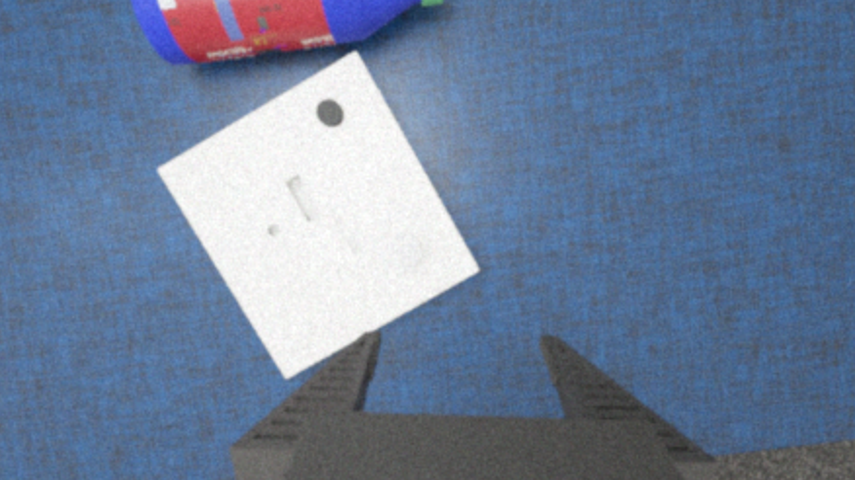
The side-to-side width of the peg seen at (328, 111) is 17 mm.
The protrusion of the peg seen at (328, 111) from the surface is 9 mm.
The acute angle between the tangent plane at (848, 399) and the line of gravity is 90 degrees.
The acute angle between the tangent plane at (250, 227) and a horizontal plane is 0 degrees.
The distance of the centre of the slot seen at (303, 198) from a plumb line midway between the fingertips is 114 mm.
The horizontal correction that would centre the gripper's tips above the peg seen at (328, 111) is 137 mm.
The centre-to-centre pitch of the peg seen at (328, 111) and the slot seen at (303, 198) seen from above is 59 mm.
